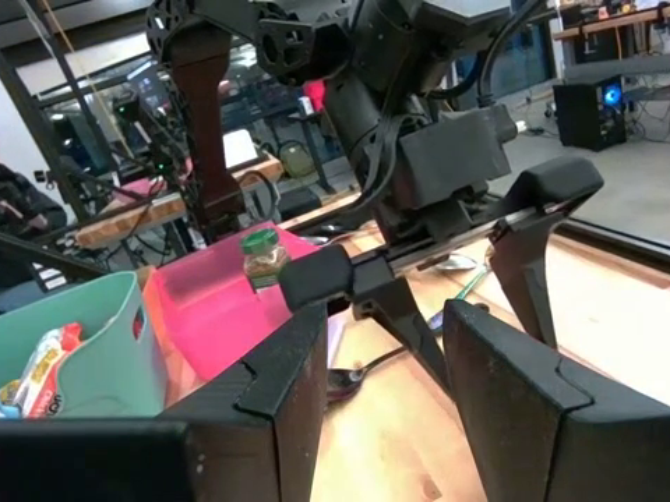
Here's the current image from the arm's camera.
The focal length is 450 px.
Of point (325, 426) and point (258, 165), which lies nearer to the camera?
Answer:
point (325, 426)
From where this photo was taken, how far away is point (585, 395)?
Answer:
0.063 meters
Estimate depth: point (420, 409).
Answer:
0.337 meters
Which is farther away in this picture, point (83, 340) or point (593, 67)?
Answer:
point (593, 67)
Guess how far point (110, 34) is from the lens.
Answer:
3.363 meters
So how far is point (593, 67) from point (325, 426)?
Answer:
3.830 meters
